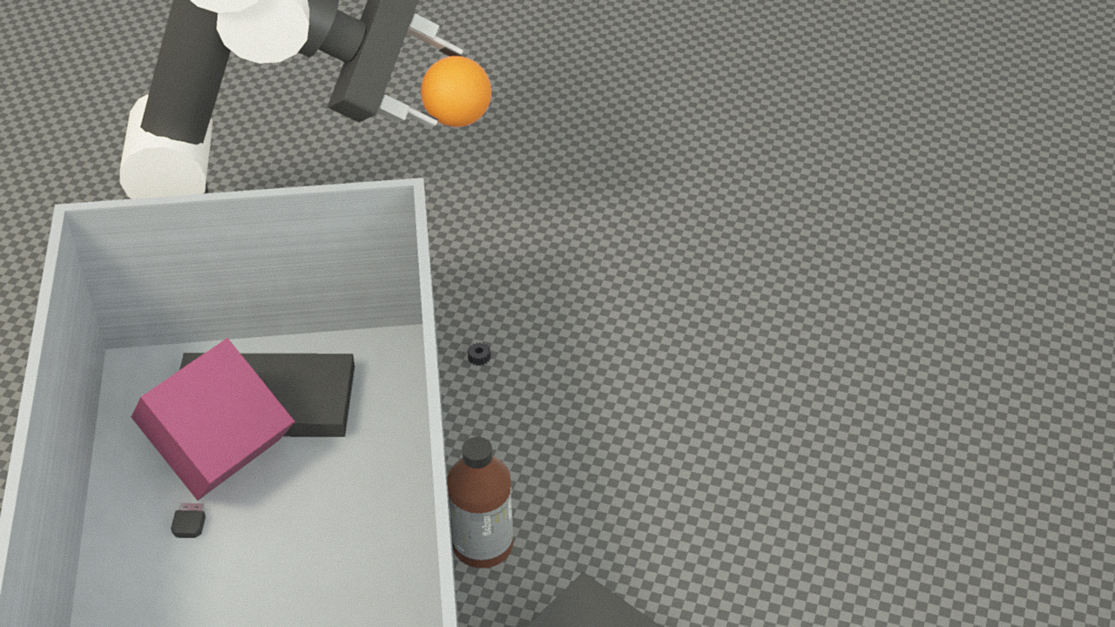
Q1. For this image, determine the depth of the plug seen at column 188, row 521. Tell me briefly.
A1. 168 cm, roughly.

Q2. For this image, determine the depth of the bottle seen at column 480, row 506. Tell me briefly.
A2. 158 cm, roughly.

Q3. For this image, determine the depth of the box seen at column 212, row 418. Tell me briefly.
A3. 168 cm, roughly.

Q4. For this image, determine the depth of the gear seen at column 479, row 353. Tell me briefly.
A4. 186 cm, roughly.

Q5. For this image, determine the depth of the spot at column 392, row 81. Tell me briefly.
A5. 225 cm, roughly.

Q6. For this image, determine the depth of the spot at column 368, row 366. Tell me briefly.
A6. 186 cm, roughly.

Q7. Guess how far the spot at column 290, row 78 is from the lens. Tell me briefly.
A7. 225 cm or so.

Q8. Where along the depth axis is the spot at column 320, row 530, counting from the camera? Tell me briefly.
A8. Approximately 169 cm.

